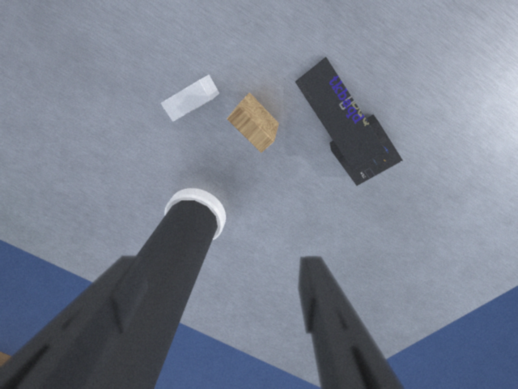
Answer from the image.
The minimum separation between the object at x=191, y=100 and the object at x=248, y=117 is 2.5 cm.
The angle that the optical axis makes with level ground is 58 deg.
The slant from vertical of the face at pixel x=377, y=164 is 90 deg.
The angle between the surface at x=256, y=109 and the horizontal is 90 deg.
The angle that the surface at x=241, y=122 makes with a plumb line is 90 deg.
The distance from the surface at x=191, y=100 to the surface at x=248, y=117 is 7.4 cm.
